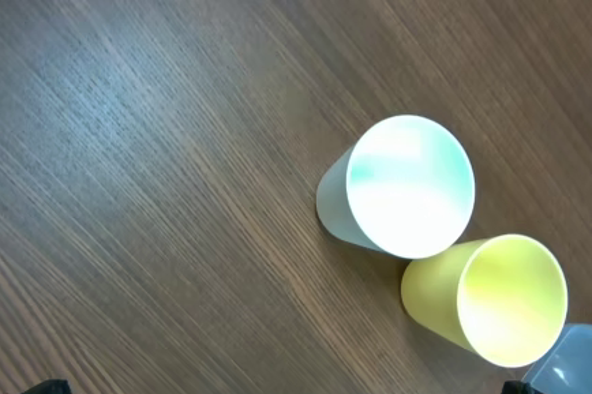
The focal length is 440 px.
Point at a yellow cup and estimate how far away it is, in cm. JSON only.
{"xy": [484, 292], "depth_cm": 31.0}
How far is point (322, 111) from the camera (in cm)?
31.4
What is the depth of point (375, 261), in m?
0.322
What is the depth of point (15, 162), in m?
0.264
